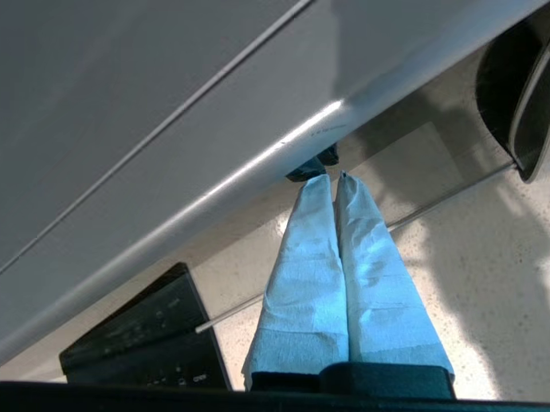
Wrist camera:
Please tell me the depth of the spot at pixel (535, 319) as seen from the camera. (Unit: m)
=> 0.287
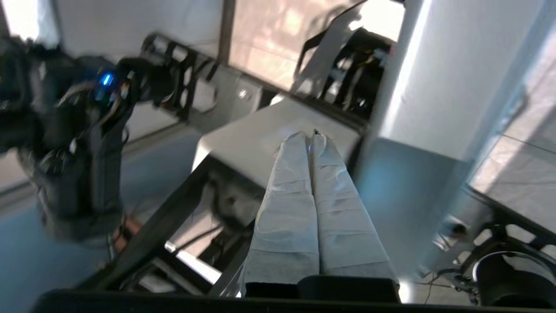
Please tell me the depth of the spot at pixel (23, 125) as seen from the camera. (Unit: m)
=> 0.353
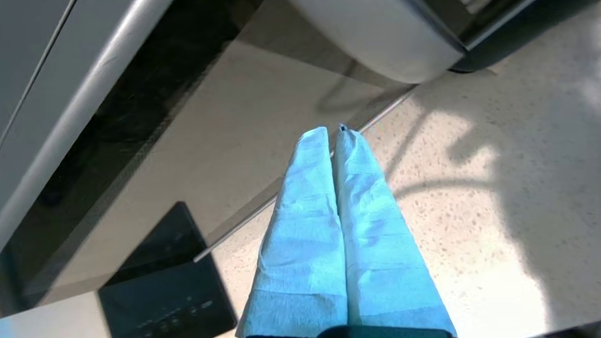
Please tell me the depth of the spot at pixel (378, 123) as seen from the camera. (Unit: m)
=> 0.375
